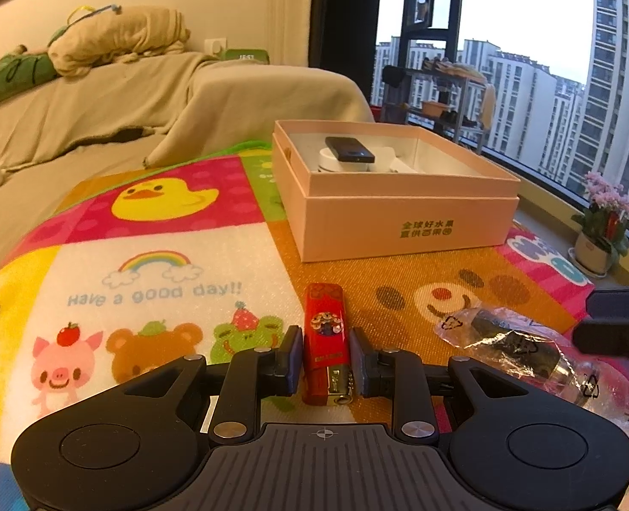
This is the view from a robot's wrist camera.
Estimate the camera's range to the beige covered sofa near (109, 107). Roughly 30.8 inches.
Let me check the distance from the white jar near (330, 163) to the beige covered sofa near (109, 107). Roughly 35.2 inches.
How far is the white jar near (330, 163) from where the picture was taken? Roughly 12.8 inches.
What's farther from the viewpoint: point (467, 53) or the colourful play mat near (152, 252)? Point (467, 53).
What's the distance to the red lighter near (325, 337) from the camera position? Roughly 5.6 inches.
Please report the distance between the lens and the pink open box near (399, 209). Roughly 8.7 inches.
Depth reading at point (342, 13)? Roughly 29.4 inches.
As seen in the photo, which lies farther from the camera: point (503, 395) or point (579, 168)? Point (579, 168).
